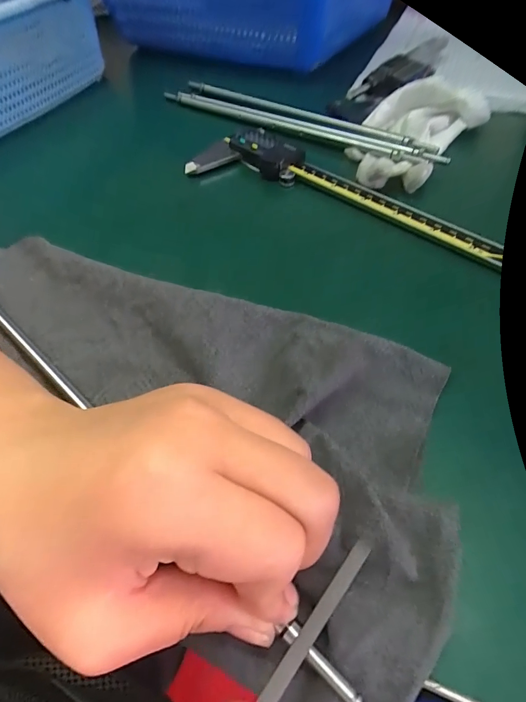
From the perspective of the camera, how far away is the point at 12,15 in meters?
0.321

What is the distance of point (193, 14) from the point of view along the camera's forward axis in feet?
1.413

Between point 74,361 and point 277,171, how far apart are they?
200 mm

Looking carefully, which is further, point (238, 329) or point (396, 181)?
point (396, 181)

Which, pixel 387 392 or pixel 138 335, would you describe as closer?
pixel 387 392

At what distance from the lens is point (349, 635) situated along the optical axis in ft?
0.393

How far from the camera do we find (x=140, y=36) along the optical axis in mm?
488

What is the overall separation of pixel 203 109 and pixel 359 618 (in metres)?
0.414

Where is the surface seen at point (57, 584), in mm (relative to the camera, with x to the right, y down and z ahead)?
(-52, 60, 100)

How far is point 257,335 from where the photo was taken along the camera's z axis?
190 millimetres

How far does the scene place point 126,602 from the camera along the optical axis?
0.356 feet

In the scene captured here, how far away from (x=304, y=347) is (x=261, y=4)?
0.395 m

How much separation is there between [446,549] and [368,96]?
37.4 cm

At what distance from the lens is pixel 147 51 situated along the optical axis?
499mm

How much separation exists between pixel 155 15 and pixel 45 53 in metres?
0.165

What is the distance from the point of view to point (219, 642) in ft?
0.431

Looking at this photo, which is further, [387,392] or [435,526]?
[387,392]

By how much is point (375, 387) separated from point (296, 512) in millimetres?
82

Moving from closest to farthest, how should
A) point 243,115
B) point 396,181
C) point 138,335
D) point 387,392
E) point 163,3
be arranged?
point 387,392 → point 138,335 → point 396,181 → point 243,115 → point 163,3

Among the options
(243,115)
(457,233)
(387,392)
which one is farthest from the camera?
(243,115)

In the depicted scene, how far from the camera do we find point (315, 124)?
31.8 cm

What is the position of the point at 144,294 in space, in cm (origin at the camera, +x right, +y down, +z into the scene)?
(-6.2, -3.0, 20.6)

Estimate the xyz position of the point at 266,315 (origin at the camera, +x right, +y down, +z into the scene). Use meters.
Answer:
(0.002, -0.018, 0.192)
